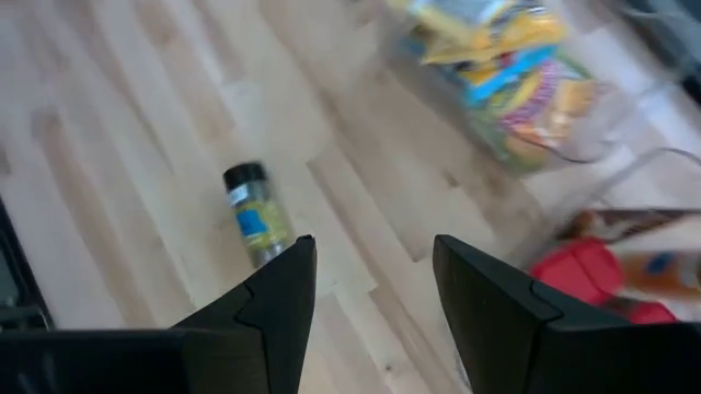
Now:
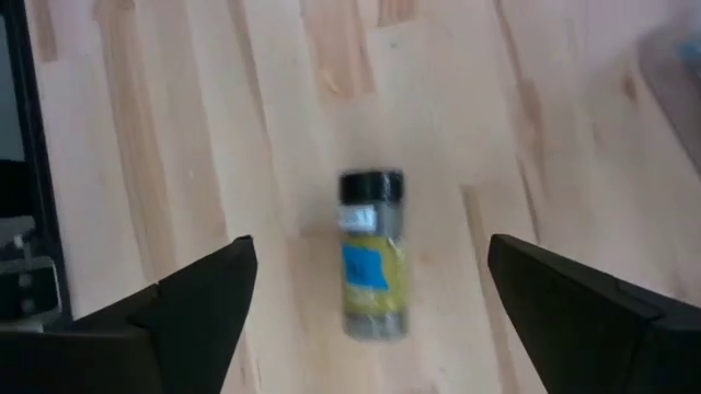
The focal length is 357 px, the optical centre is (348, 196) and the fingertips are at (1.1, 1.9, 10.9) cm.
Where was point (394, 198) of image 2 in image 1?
[258, 178]
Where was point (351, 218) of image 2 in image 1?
[235, 197]
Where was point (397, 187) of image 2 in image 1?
[258, 171]
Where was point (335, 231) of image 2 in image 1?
[231, 210]
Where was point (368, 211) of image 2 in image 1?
[243, 189]
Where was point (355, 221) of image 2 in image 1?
[238, 198]
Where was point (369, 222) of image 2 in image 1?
[245, 194]
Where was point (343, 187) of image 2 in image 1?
[226, 182]
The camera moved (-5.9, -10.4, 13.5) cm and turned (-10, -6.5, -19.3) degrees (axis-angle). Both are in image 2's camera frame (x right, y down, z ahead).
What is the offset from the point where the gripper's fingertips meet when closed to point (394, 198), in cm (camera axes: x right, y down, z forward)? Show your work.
Same point in image 1: (258, 178)
Lens distortion: small
Without the rotation = (258, 178) rotated by (10, 6.5, 19.3) degrees = (319, 94)
Disparity in y = 94 - 198 = -104 px
Pixels from centre = 94 - 196 = -102 px
Depth = (focal length · move down - pixels from centre · move ahead) / disparity = (357 · (-10.4) - (-102) · 13.5) / (-104) = (-3712.8 - (-1377)) / (-104) = -2335.8 / (-104) = 22.5 cm
Right of the camera = (x - centre x) · depth / focal length = (394 - 348) · 22.5 / 357 = 2.9 cm
Down from the camera = (y - centre y) · depth / focal length = (198 - 196) · 22.5 / 357 = 0.1 cm
Offset = (right, down, depth) - fingertips = (2.9, 0.1, 22.5) - (1.1, 1.9, 10.9) = (1.8, -1.8, 11.6) cm
Between the fingers? no
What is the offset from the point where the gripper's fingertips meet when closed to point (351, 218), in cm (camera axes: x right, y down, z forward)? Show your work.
Same point in image 1: (235, 197)
Lens distortion: small
Without the rotation = (235, 197) rotated by (10, 6.5, 19.3) degrees = (292, 105)
Disparity in y = 105 - 218 = -113 px
Pixels from centre = 105 - 196 = -91 px
Depth = (focal length · move down - pixels from centre · move ahead) / disparity = (357 · (-10.4) - (-91) · 13.5) / (-113) = (-3712.8 - (-1228.5)) / (-113) = -2484.3 / (-113) = 22.0 cm
Right of the camera = (x - centre x) · depth / focal length = (351 - 348) · 22.0 / 357 = 0.2 cm
Down from the camera = (y - centre y) · depth / focal length = (218 - 196) · 22.0 / 357 = 1.4 cm
Offset = (right, down, depth) - fingertips = (0.2, 1.4, 22.0) - (1.1, 1.9, 10.9) = (-0.9, -0.5, 11.1) cm
Between the fingers? no
